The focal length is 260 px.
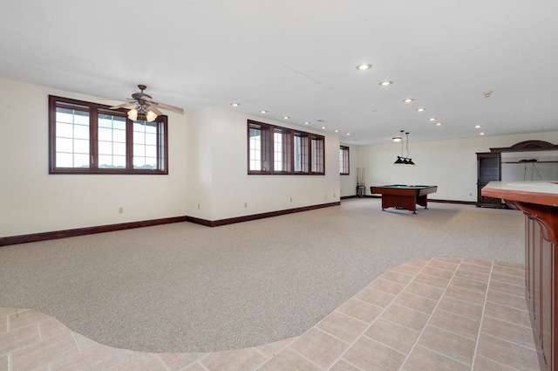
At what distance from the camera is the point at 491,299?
2158 millimetres

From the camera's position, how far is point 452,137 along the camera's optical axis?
9250 millimetres

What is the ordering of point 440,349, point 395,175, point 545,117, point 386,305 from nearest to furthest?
point 440,349 < point 386,305 < point 545,117 < point 395,175

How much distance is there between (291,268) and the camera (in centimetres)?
295

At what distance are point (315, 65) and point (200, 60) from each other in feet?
4.68

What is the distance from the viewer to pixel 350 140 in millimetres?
10109

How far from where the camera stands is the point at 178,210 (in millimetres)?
5965

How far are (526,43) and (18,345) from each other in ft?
16.5

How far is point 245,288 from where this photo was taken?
2426 mm

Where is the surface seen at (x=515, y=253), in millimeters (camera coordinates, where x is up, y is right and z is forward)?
(-883, 3074, 3395)

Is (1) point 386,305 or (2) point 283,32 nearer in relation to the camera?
(1) point 386,305

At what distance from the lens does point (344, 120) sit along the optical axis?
261 inches

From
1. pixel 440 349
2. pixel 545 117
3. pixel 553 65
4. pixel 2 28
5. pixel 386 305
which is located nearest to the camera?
pixel 440 349

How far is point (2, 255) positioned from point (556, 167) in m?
12.9

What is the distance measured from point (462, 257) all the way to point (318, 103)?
3.48 meters

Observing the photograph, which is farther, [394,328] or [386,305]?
[386,305]

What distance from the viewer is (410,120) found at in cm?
654

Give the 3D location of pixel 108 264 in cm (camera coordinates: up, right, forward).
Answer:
(-93, -201, 308)

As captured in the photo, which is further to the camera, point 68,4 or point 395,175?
point 395,175

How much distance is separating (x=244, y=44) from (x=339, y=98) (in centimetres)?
244

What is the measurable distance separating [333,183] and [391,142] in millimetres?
3843

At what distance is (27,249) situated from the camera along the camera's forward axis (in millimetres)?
3730

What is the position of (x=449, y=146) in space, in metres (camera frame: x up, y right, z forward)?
(1.46, 6.36, 9.76)
